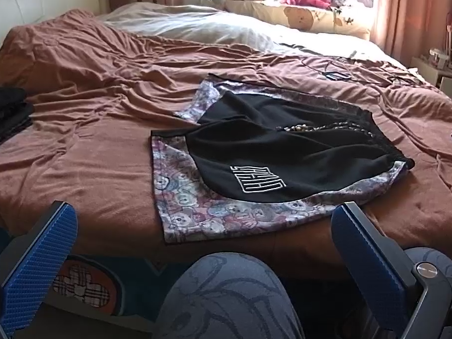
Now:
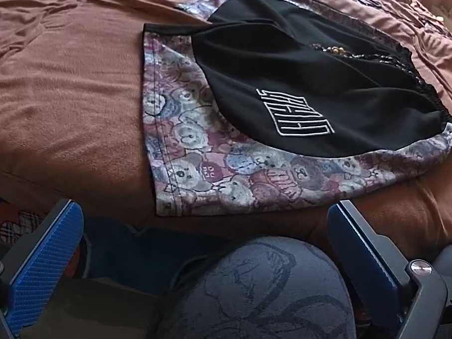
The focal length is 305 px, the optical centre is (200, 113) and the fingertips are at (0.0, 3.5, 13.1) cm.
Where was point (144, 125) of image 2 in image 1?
[155, 195]
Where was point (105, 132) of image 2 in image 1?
[131, 201]
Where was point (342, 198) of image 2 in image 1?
[288, 225]
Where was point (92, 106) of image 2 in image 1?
[121, 187]
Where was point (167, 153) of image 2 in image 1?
[170, 209]
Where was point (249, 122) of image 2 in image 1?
[224, 187]
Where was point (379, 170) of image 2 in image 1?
[322, 205]
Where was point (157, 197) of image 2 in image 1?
[165, 231]
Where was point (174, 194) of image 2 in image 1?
[174, 229]
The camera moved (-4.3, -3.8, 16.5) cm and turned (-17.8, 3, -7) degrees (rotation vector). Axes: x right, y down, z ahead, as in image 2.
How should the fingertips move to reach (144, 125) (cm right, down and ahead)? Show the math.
Same point in image 1: (155, 195)
Lens distortion: too large to triangulate
Depth ≈ 28.1 cm
Right of the camera = (x - centre x) × depth / focal length = (144 - 200) × 28.1 / 305 = -5.2 cm
Down from the camera = (y - centre y) × depth / focal length = (125 - 113) × 28.1 / 305 = 1.1 cm
From the fingertips = (right, down, depth) - fingertips = (-5.2, 1.1, 28.1) - (0.0, 3.5, 13.1) = (-5.2, -2.4, 15.0) cm
Between the fingers? no
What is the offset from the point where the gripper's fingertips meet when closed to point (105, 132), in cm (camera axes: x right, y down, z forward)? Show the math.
Same point in image 1: (131, 201)
Lens distortion: too large to triangulate
Depth ≈ 27.1 cm
Right of the camera ≈ -8.8 cm
Down from the camera ≈ 1.8 cm
From the fingertips = (right, down, depth) - fingertips = (-8.8, 1.8, 27.1) - (0.0, 3.5, 13.1) = (-8.8, -1.7, 14.0) cm
Between the fingers? no
